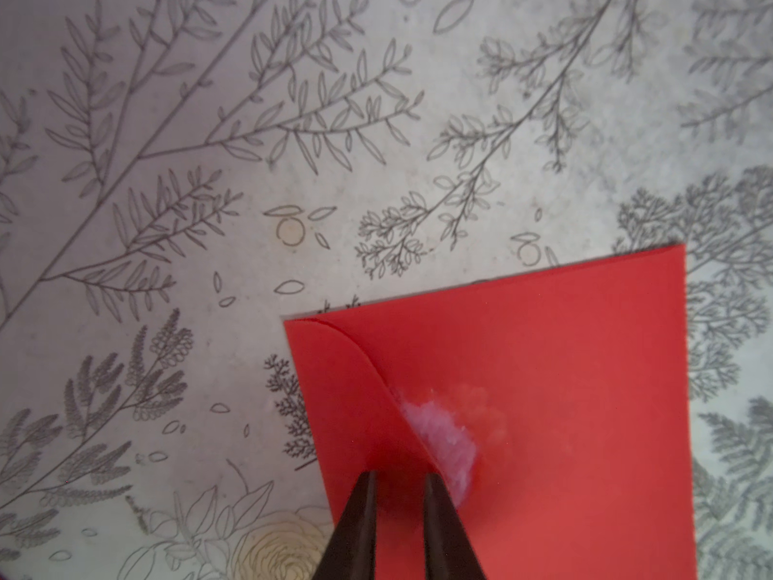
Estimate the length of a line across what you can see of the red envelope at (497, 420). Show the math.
True size ≈ 11.0 cm
Opposite edges: (311, 427), (688, 413)
Size in pixels = sqrt((688 - 311)^2 + (427 - 413)^2) = 377 px
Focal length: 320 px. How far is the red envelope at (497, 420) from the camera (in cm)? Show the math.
Distance from the camera = focal length * true size / size in pixels = 320 * 11.0 / 377 = 9.3 cm
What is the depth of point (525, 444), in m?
0.098
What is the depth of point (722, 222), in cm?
8.4
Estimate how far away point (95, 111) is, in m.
0.080
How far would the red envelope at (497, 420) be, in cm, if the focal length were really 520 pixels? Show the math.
Distance from the camera = focal length * true size / size in pixels = 520 * 11.0 / 377 = 15.2 cm
